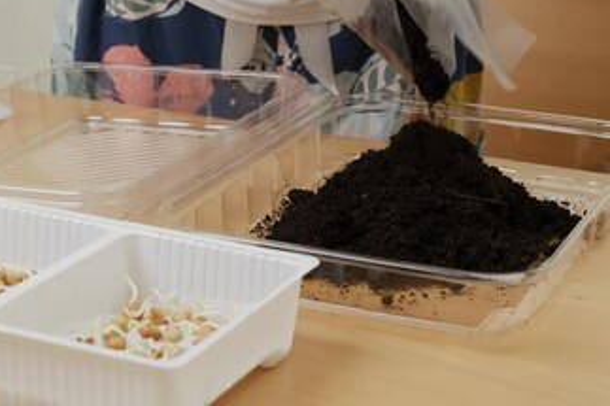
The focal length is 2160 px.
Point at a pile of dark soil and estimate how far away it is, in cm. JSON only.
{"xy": [423, 208], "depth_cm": 96.8}
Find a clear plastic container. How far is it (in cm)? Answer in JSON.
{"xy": [91, 136], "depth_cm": 114.4}
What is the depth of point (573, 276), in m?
0.96
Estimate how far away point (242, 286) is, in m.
0.89
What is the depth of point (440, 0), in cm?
101.3
